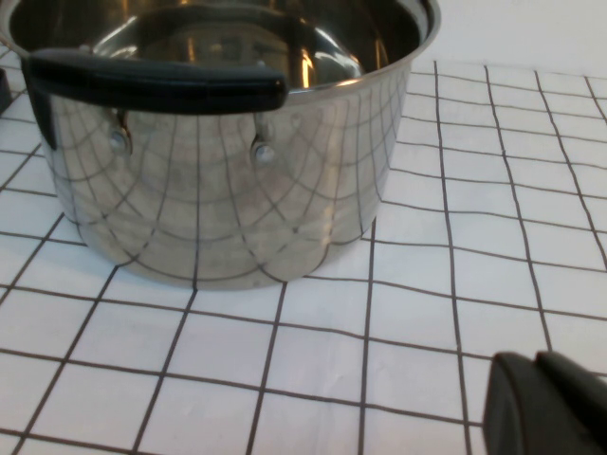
Q: What depth would a depth sensor at the camera report for the pot @ (229, 153)? In centimetres, please.
A: approx. 24.7cm
Q: Compute the depth of pixel (393, 410) in camera coordinates. In centimetres, please.
A: approx. 27.0cm
Q: Tell me the distance from the viewpoint to pixel (583, 166). In centimetres, please.
A: approx. 42.4cm
Q: How far off is pixel (382, 369) from whoever took this picture? In centimetres, please.
A: approx. 28.7cm
Q: From where this photo was taken, how far away is pixel (201, 415)? In centimetres, please.
A: approx. 26.2cm
Q: How far is pixel (306, 135) from where the picture was taken? In centimetres, please.
A: approx. 25.4cm
Q: Is pixel (338, 337) more than 50cm from where the picture was taken?
A: no
Q: distance from camera to pixel (574, 390)? In centimetres, please.
A: approx. 9.7cm
